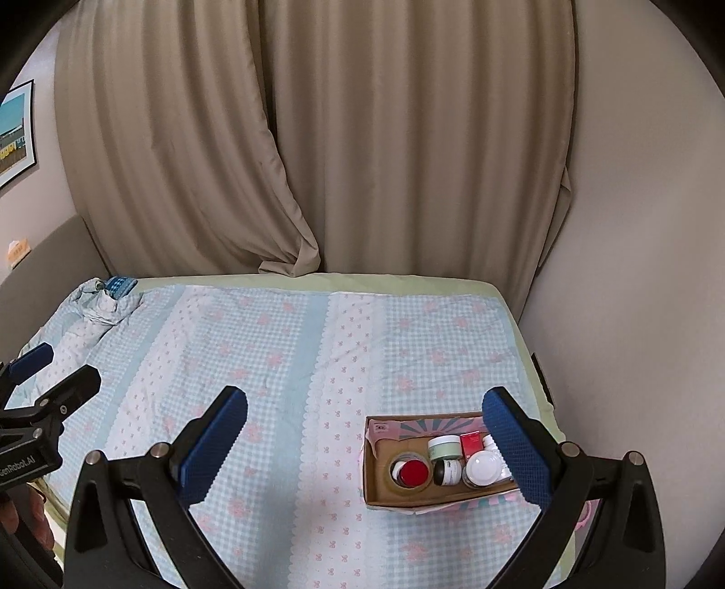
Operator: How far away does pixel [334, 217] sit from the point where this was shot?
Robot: I'd estimate 95 centimeters.
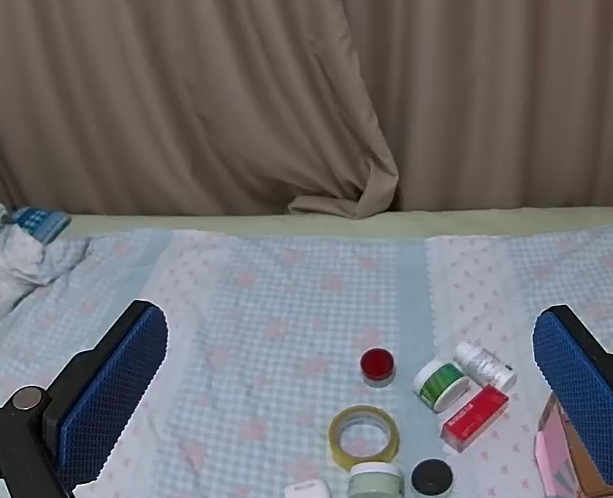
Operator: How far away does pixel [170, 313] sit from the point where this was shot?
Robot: I'd estimate 89 centimeters.
